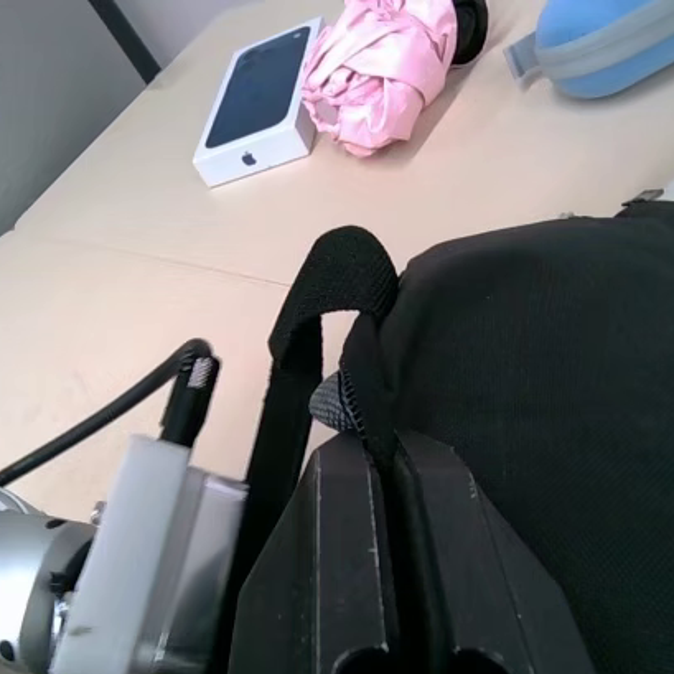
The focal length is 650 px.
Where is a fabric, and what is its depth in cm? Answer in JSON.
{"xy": [378, 65], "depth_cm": 41.3}
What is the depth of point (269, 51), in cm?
57.0
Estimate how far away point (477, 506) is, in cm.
7.1
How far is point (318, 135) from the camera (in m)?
0.500
